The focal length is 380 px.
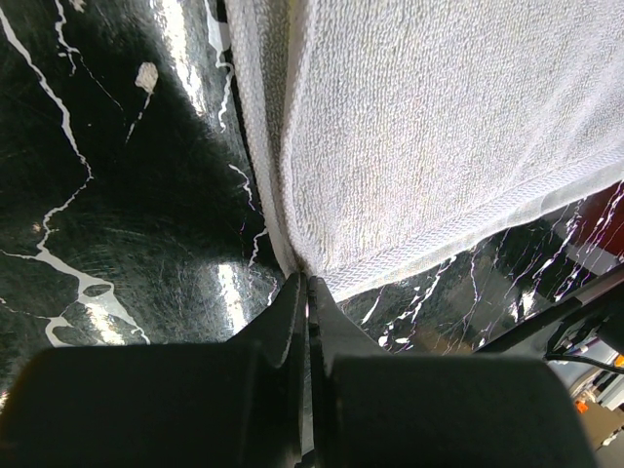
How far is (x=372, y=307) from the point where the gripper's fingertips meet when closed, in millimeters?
65

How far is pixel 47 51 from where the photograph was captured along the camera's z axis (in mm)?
79

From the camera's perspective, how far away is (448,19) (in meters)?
0.12

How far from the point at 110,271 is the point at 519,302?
313 millimetres

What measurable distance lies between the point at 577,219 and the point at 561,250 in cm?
3.0

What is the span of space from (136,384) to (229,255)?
10.4 cm

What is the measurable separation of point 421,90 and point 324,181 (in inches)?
1.87

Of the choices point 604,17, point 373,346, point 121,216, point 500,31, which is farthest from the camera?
point 604,17

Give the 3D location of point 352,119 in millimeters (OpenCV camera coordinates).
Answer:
(13, -39, 126)

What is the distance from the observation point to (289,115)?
11.3 cm

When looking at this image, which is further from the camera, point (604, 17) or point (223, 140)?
point (604, 17)

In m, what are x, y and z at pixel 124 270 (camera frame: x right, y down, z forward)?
(-0.059, 0.010, 0.117)

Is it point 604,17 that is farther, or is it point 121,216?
point 604,17

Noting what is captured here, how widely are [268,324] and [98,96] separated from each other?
6.7 cm

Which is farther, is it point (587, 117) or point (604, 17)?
point (587, 117)

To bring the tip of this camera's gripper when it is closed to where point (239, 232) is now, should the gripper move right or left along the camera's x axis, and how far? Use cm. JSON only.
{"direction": "left", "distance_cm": 2.3}

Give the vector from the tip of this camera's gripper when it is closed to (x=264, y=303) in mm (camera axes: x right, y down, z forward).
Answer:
(-18, 8, 9)

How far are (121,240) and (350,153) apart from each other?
79 millimetres

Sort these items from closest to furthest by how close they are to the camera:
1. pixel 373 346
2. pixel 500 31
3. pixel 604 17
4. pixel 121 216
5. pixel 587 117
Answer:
1. pixel 373 346
2. pixel 121 216
3. pixel 500 31
4. pixel 604 17
5. pixel 587 117

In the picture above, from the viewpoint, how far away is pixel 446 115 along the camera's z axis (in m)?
0.15

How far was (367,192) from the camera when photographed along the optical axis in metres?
0.15

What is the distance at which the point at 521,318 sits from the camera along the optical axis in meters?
0.34

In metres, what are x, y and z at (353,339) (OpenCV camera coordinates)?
(0.009, 0.022, 0.084)

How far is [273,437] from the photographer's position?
0.178 feet

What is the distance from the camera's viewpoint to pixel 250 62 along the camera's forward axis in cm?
9.9

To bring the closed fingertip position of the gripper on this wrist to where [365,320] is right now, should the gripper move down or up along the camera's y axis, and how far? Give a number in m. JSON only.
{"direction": "down", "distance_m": 0.026}

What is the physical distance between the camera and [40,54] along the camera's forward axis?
0.08 m
